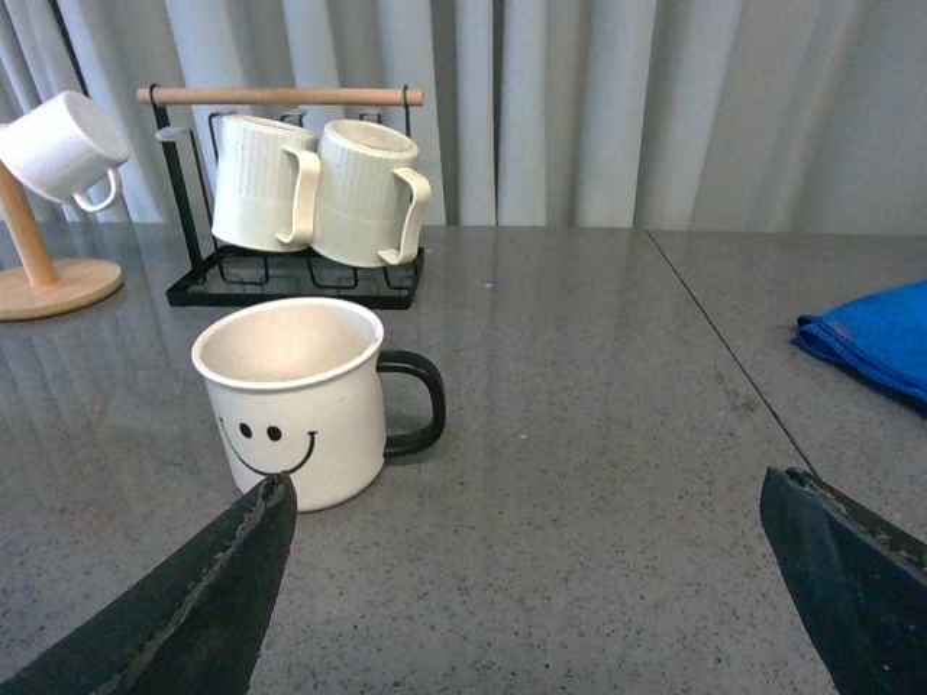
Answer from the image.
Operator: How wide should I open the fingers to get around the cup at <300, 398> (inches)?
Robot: 4.2 in
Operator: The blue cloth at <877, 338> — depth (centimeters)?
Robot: 41.6 cm
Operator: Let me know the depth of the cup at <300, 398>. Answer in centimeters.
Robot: 26.1 cm
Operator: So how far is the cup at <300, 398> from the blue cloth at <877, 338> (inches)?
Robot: 16.0 in
